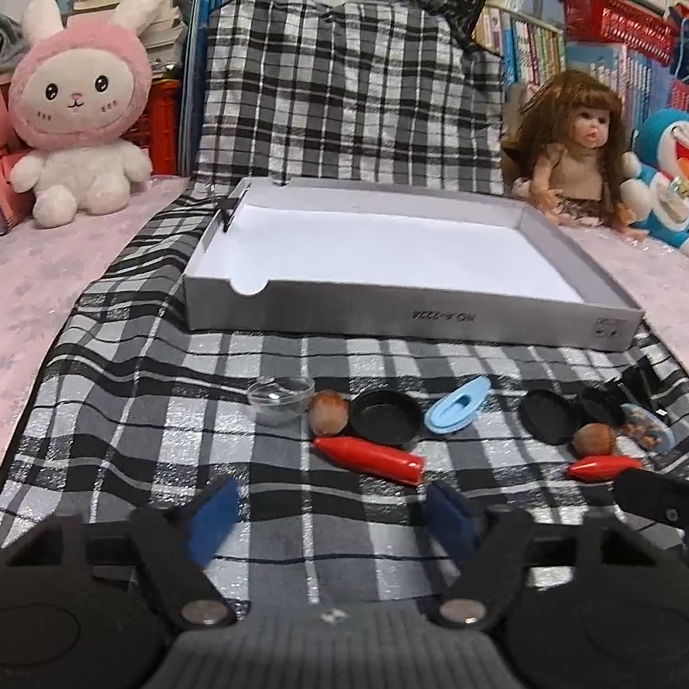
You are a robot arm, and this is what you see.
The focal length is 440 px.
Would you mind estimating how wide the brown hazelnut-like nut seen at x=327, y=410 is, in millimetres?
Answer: 18 millimetres
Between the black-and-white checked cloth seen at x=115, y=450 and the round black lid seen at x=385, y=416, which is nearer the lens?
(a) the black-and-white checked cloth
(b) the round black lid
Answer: a
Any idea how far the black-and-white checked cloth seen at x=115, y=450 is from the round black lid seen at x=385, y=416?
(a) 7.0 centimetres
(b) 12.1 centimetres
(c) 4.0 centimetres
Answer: b
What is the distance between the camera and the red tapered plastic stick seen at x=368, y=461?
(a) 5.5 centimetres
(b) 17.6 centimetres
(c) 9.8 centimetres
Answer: b
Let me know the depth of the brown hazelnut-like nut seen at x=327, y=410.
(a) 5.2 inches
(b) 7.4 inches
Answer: b
